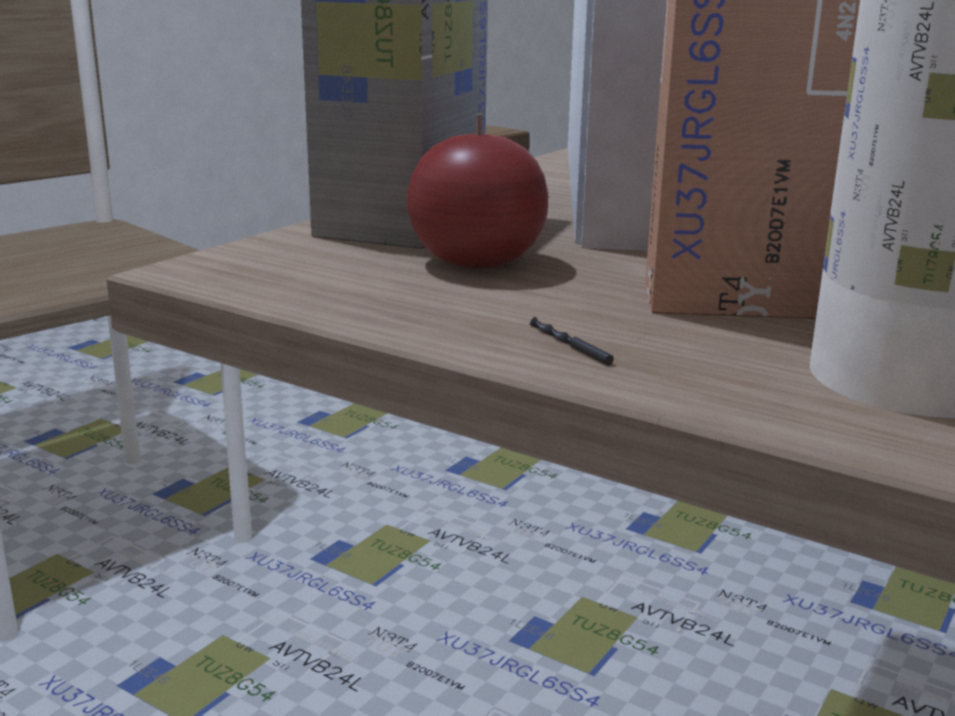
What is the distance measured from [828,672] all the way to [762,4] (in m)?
1.187

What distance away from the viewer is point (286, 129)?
3171 mm

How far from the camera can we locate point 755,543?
1.707 metres

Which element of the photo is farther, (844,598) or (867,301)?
(844,598)

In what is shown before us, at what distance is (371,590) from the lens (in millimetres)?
1563

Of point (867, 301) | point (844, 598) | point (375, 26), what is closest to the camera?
point (867, 301)

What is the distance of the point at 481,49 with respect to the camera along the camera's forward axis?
2.001ft

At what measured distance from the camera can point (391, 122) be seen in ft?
1.792

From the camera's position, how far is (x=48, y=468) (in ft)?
6.287

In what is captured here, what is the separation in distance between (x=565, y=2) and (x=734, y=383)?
3731 millimetres

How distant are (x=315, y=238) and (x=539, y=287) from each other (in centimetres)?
15.0

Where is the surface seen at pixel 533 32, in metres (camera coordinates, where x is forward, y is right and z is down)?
(3.795, 0.206, -1.191)

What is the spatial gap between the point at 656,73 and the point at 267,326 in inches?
9.49

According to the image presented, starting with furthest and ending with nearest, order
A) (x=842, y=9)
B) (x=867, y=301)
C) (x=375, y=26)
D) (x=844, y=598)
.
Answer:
1. (x=844, y=598)
2. (x=375, y=26)
3. (x=842, y=9)
4. (x=867, y=301)

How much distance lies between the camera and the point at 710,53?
0.427 metres

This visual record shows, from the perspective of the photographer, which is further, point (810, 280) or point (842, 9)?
point (810, 280)

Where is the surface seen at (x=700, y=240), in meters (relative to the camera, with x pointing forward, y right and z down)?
(0.455, 0.098, -0.051)

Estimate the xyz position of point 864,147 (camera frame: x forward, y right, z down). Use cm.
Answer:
(35.7, 13.3, -7.2)

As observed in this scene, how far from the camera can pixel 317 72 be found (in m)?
0.551

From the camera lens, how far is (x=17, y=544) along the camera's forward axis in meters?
1.669

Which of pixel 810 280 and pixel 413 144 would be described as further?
pixel 413 144

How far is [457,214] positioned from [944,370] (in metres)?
0.231

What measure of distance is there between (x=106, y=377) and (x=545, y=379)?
2.119 metres
